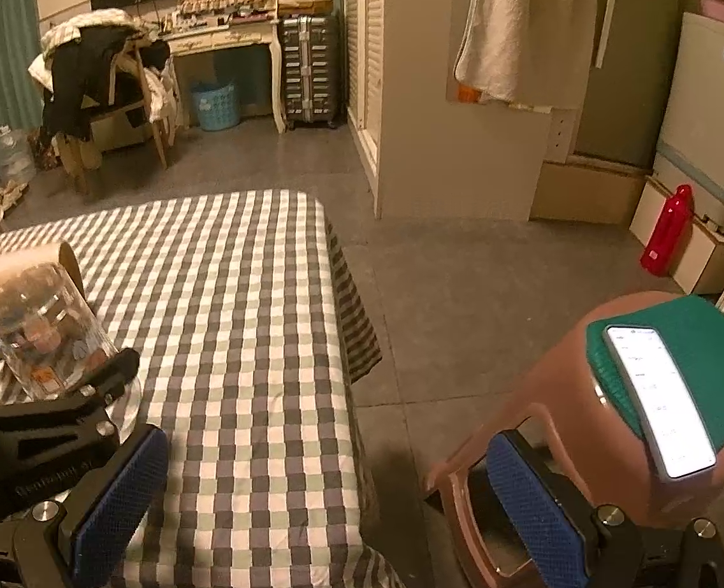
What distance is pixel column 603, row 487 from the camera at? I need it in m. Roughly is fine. 0.27
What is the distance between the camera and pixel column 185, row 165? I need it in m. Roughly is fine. 1.86
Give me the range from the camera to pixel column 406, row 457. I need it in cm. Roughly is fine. 74
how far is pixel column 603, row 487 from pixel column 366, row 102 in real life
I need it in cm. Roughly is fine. 188
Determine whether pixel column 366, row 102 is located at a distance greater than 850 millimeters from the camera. Yes
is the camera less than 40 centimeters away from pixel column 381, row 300 No
